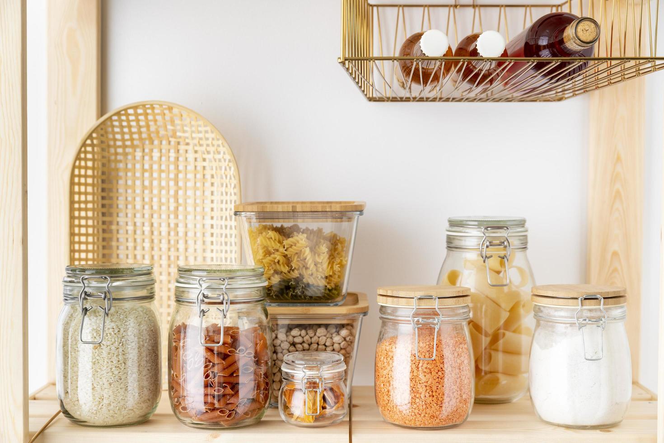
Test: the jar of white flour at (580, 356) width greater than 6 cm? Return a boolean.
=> True
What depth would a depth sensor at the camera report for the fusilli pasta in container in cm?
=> 104.9 cm.
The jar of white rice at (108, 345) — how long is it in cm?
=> 17.4 cm.
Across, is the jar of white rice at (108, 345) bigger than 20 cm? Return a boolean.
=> False
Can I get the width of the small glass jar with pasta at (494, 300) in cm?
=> 10.8 cm.
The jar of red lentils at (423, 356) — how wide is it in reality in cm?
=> 10.3 cm.
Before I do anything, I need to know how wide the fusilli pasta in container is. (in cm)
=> 14.6 cm.
